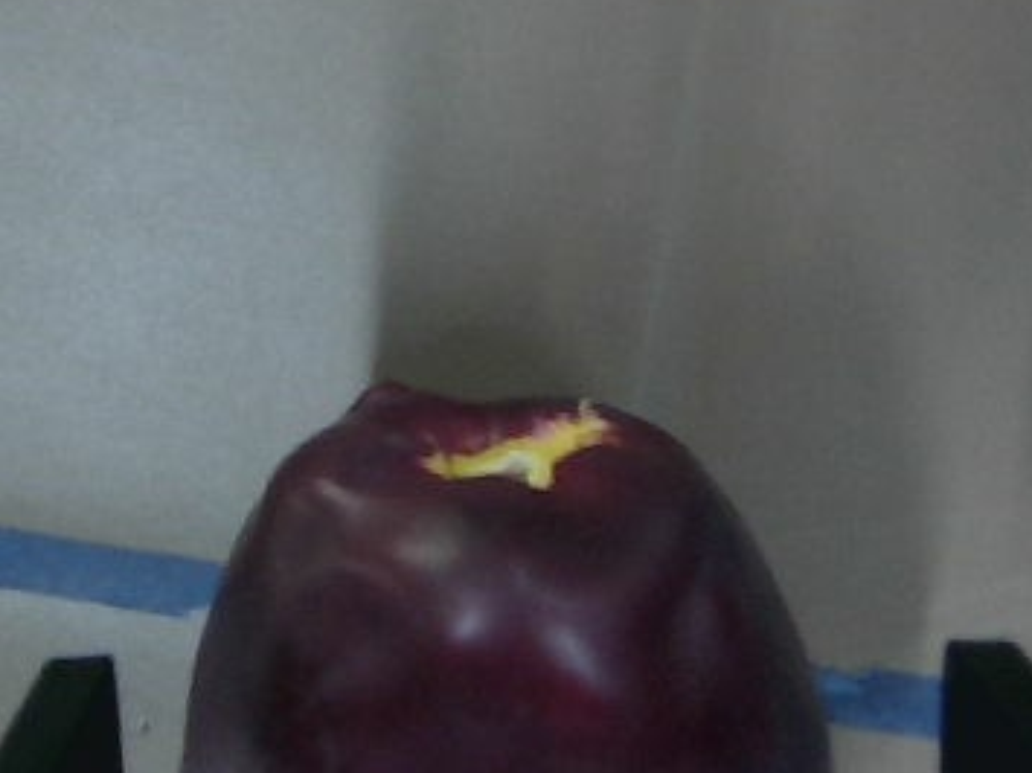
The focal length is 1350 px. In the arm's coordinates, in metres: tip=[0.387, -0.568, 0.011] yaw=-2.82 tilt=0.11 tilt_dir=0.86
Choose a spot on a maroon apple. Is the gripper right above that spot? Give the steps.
Maroon apple: pixel (504, 655)
Going straight down, the gripper lands at: (521, 678)
Gap right in the picture ≈ -0.001 m
Gap up in the picture ≈ 0.012 m
Picture right, in the arm's axes = (cos(yaw), sin(yaw)) = (cos(-2.82), sin(-2.82)) = (-0.949, -0.316)
Picture up, in the arm's axes = (-sin(yaw), cos(yaw)) = (0.316, -0.949)
Move = gap right · picture right + gap up · picture up = -0.001 · (-0.949, -0.316) + 0.012 · (0.316, -0.949) = (0.005, -0.011) m
Goal = tip + move = (0.387, -0.568) + (0.005, -0.011) = (0.392, -0.579) m
Length of the move = √(0.005² + (-0.011)²) = 0.012 m
Lined up (within 0.02 m)? 0.012 < 0.02, so yes
